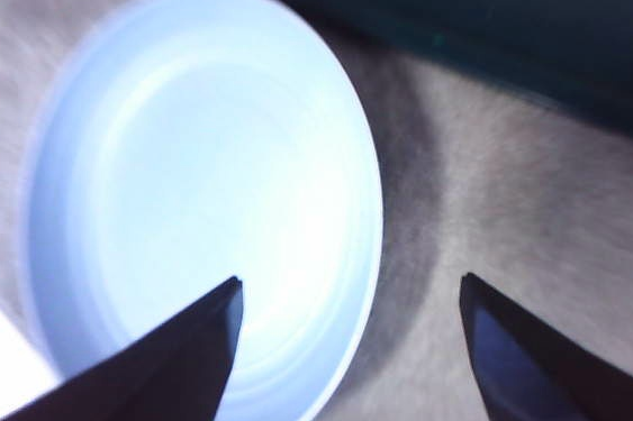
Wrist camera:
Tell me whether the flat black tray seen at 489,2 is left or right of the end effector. right
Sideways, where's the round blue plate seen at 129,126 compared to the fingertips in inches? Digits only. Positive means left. +4.5
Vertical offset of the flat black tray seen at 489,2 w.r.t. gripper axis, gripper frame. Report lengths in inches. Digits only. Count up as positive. +2.4
